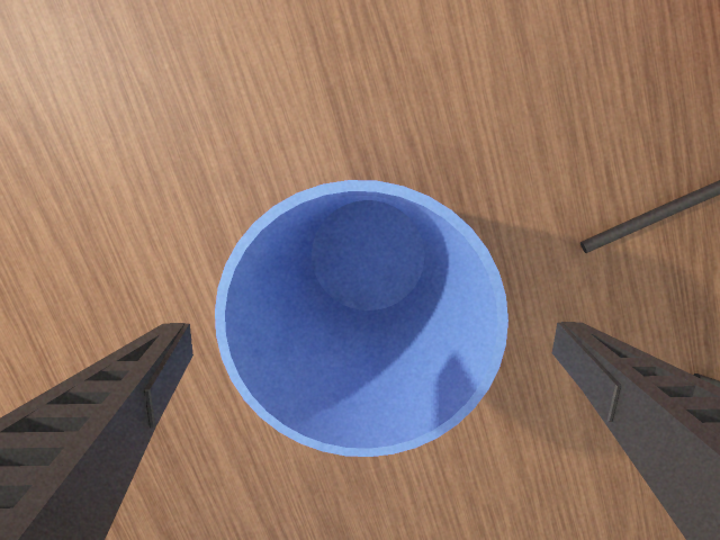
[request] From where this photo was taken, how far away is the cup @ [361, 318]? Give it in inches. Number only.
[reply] 9.3
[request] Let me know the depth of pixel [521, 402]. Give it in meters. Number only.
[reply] 0.259
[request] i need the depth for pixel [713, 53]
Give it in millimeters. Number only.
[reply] 215
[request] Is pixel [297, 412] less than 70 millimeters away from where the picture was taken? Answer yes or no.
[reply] No.
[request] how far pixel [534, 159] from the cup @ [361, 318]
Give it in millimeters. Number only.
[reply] 109
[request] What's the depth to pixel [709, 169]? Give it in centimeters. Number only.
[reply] 22.7
